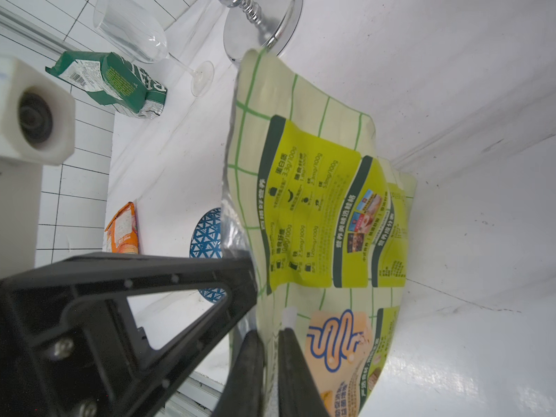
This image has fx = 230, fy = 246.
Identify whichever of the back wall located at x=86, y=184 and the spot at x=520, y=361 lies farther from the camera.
The back wall located at x=86, y=184 is more distant.
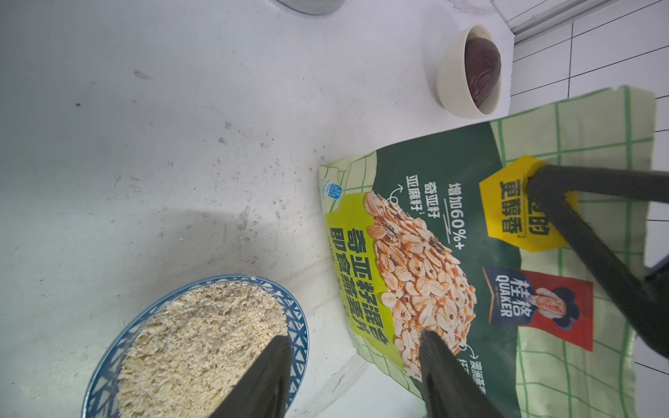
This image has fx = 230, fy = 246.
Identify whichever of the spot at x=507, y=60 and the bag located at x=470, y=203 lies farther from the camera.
The spot at x=507, y=60 is more distant.
